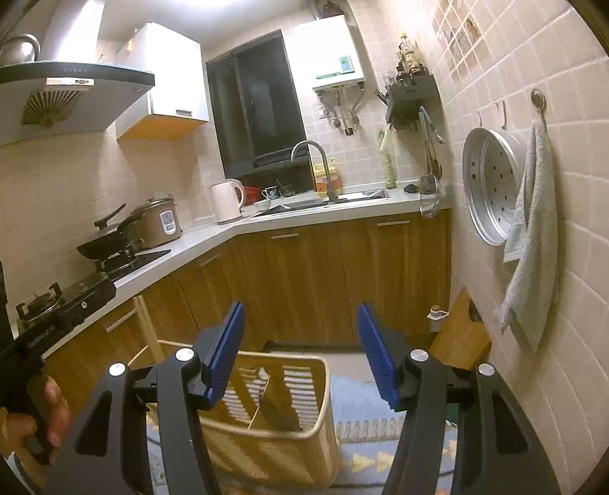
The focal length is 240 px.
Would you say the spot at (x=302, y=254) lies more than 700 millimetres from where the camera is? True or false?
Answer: true
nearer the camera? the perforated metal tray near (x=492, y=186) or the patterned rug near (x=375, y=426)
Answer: I'd say the patterned rug.
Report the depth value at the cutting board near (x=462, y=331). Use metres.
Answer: Roughly 0.710 metres from the viewpoint.
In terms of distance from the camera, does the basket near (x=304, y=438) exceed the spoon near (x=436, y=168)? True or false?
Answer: false
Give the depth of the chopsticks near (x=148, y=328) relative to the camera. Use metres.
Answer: It's about 0.207 metres away.
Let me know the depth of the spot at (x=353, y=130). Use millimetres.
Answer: Close to 1450 millimetres.
